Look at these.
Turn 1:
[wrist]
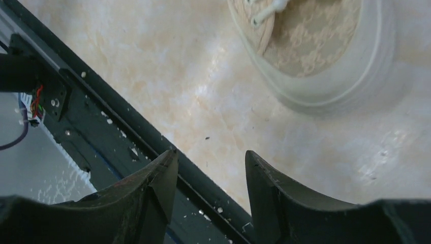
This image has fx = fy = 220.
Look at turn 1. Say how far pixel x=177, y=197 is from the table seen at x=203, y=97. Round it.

5 in

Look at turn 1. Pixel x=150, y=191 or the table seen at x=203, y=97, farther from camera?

The table seen at x=203, y=97

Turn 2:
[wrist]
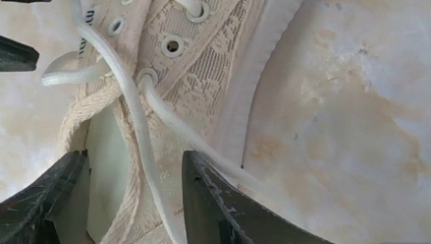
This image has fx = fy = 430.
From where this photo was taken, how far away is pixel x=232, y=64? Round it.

6 in

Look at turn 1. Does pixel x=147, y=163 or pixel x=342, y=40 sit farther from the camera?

Pixel x=147, y=163

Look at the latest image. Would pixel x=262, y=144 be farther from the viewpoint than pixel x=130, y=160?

Yes

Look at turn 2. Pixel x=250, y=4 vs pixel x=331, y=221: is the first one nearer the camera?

Yes

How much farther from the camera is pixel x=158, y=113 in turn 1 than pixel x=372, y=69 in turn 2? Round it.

3 in

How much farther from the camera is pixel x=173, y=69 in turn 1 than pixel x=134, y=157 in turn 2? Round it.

4 in

